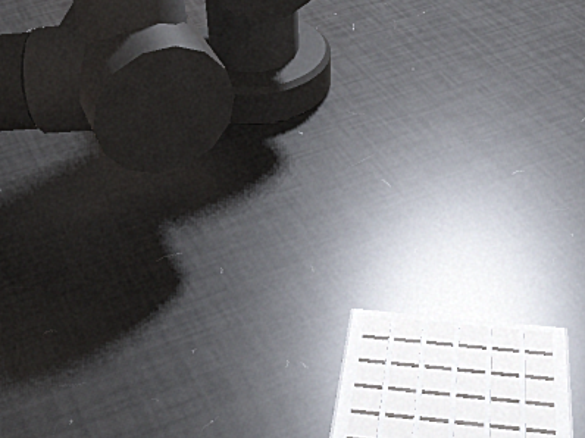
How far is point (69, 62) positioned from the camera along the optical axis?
70.3cm

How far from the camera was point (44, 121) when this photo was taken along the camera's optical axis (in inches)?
28.45

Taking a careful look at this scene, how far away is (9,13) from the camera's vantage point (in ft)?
3.320

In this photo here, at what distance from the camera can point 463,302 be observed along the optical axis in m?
0.700

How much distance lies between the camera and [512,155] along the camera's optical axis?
817mm

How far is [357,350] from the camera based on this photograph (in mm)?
652

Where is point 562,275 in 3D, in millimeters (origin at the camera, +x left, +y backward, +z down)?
(-175, -716, 36)

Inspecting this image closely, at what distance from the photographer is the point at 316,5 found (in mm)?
1005

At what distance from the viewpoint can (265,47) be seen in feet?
2.759

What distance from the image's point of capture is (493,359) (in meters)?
0.640

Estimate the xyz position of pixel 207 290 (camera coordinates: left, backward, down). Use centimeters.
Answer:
(5.5, -71.6, 4.6)

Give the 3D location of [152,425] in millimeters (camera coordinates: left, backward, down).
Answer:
(80, -633, 117)
